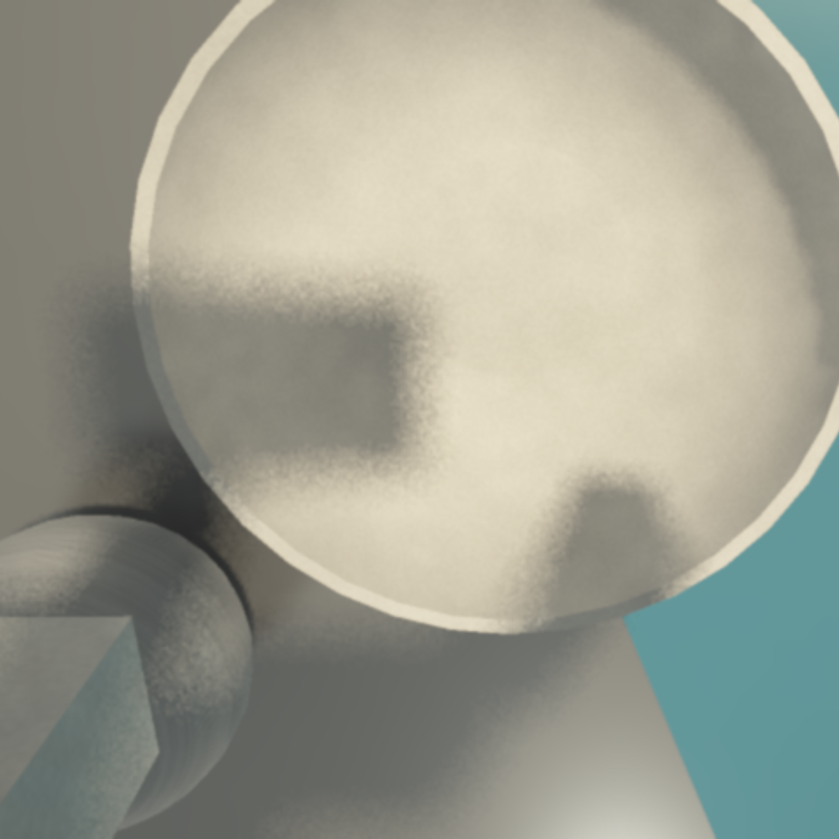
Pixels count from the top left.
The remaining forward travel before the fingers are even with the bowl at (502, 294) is 14.5 centimeters.
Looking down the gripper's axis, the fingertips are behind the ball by 10.1 centimeters.
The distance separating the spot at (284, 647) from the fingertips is 18.9 centimeters.
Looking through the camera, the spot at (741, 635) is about 25.8 centimeters away.
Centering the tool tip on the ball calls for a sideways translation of 8.1 centimeters left.
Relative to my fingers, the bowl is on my left.
